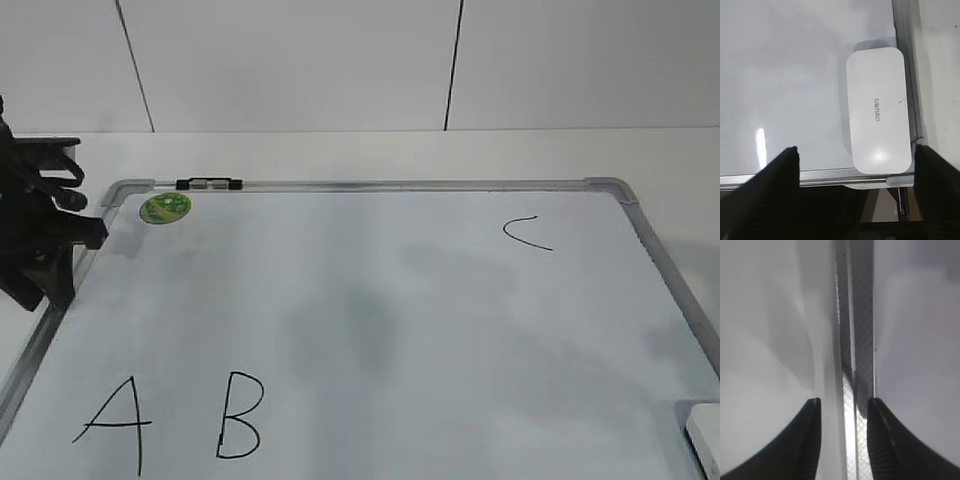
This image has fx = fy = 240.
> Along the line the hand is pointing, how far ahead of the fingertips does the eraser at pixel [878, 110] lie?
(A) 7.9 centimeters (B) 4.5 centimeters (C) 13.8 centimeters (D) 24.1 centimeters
(C) 13.8 centimeters
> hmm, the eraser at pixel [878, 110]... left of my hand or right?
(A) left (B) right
(B) right
